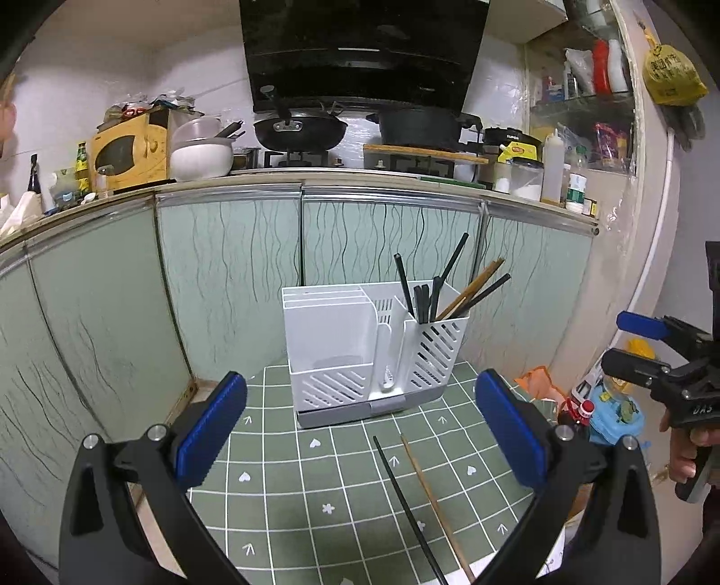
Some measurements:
less depth (the spot at (138, 231) vs the spot at (293, 140)): spot at (138, 231)
the spot at (356, 78)–the spot at (577, 348) distance (centimetres): 129
depth reading for the spot at (339, 518) (centimetres): 24
